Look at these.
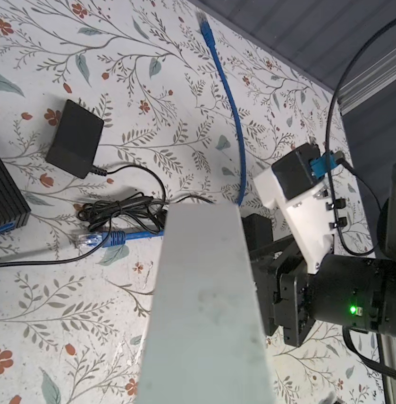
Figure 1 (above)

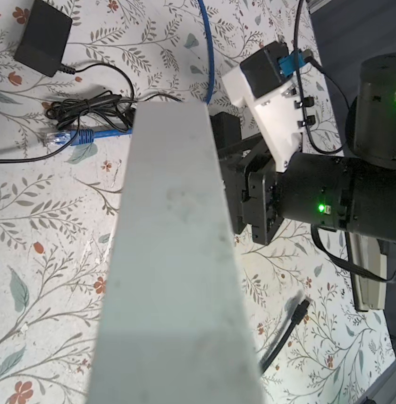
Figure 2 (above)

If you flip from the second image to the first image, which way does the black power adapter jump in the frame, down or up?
Down
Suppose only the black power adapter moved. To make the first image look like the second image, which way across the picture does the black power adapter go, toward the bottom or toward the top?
Toward the top
